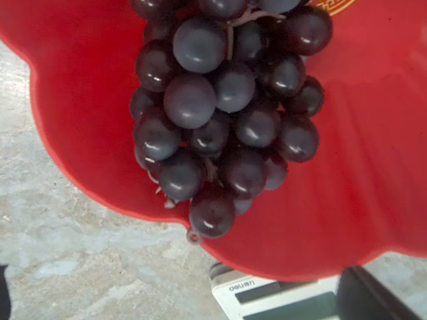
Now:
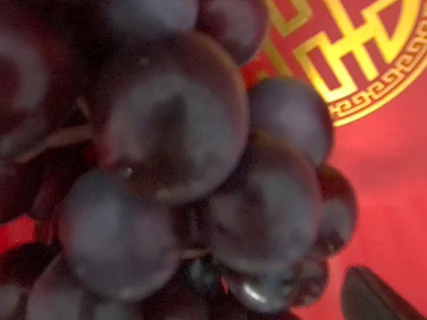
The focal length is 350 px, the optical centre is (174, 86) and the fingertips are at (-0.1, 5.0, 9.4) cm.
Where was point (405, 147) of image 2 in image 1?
[370, 34]
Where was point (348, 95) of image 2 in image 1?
out of view
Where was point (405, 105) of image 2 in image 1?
[367, 3]
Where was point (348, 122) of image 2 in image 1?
[334, 14]
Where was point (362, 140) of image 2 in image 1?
[344, 27]
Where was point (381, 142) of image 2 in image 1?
[355, 29]
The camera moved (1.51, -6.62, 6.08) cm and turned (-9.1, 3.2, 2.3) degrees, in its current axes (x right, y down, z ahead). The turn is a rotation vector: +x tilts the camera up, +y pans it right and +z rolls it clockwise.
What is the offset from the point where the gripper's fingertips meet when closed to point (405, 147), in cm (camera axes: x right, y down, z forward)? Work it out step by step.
In image 1: (370, 34)
Lens distortion: small
Without the rotation = (370, 34) rotated by (9.1, -3.2, -2.3) degrees = (349, -30)
Shift in y = -30 - 147 = -177 px
Pixels from centre = -30 - 86 = -116 px
Depth = (focal length * move down - pixels from centre * move ahead) / shift = (350 * (-6.62) - (-116) * 6.08) / (-177) = (-2317 - (-705.28)) / (-177) = -1611.72 / (-177) = 9.1 cm
Right of the camera = (x - centre x) * depth / focal length = (405 - 174) * 9.1 / 350 = 6.0 cm
Down from the camera = (y - centre y) * depth / focal length = (147 - 86) * 9.1 / 350 = 1.6 cm
Offset = (right, down, depth) - fingertips = (6.0, 1.6, 9.1) - (-0.1, 5.0, 9.4) = (6.1, -3.4, -0.3) cm
Would the fingertips close on that exact spot? no
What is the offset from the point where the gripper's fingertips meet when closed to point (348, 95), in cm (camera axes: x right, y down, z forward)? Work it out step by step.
In image 1: out of view, so can't triangulate
Depth by eye ~ 8.7 cm
Right of the camera = (x - centre x) * depth / focal length = (348 - 174) * 8.7 / 350 = 4.3 cm
Down from the camera = (y - centre y) * depth / focal length = (95 - 86) * 8.7 / 350 = 0.2 cm
Offset = (right, down, depth) - fingertips = (4.3, 0.2, 8.7) - (-0.1, 5.0, 9.4) = (4.4, -4.8, -0.7) cm
Would the fingertips close on that exact spot? no
